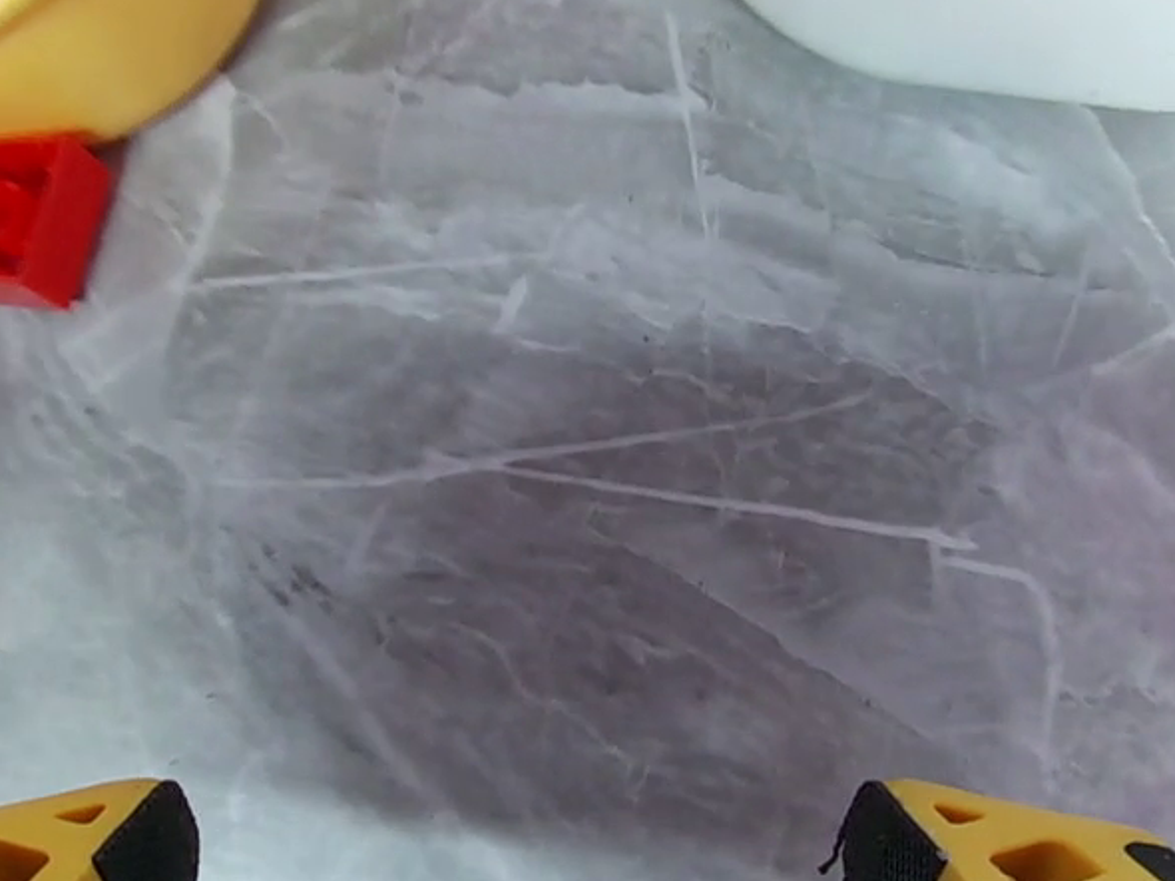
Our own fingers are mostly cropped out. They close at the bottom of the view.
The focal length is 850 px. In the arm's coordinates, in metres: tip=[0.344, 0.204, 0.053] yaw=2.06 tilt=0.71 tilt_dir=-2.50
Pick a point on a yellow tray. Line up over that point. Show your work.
Yellow tray: at (132, 0)
Spot straight below the gripper: (558, 771)
Offset right in the image ≈ -0.066 m
Offset up in the image ≈ 0.125 m
Image right, in the arm's axes = (cos(yaw), sin(yaw)) = (cos(2.06), sin(2.06)) = (-0.470, 0.883)
Image up, in the arm's axes = (-sin(yaw), cos(yaw)) = (-0.883, -0.470)
Move = offset right × image right + offset up × image up = -0.066 × (-0.470, 0.883) + 0.125 × (-0.883, -0.470) = (-0.079, -0.117) m
Target = tip + move = (0.344, 0.204) + (-0.079, -0.117) = (0.265, 0.087) m
Length of the move = √((-0.079)² + (-0.117)²) = 0.141 m
Lined up to begin with (within 0.02 m)? 0.141 ≥ 0.02, so no
